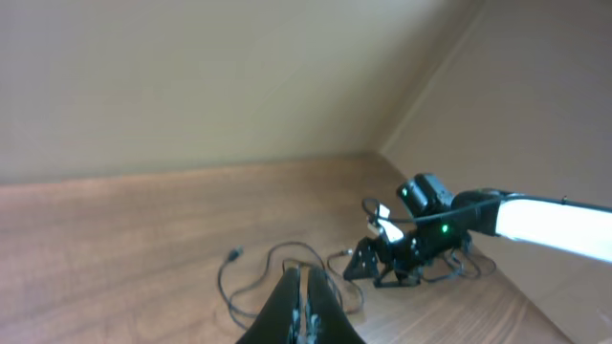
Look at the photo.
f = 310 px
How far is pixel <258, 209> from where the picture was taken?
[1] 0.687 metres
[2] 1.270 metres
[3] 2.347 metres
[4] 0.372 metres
1
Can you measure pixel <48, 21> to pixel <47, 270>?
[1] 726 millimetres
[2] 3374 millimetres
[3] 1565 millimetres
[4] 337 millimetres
4
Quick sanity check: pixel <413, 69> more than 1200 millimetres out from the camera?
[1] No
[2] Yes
1
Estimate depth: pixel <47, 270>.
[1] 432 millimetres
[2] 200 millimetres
1
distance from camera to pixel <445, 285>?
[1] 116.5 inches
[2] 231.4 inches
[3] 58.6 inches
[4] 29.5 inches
4
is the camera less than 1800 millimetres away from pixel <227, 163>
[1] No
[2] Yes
2
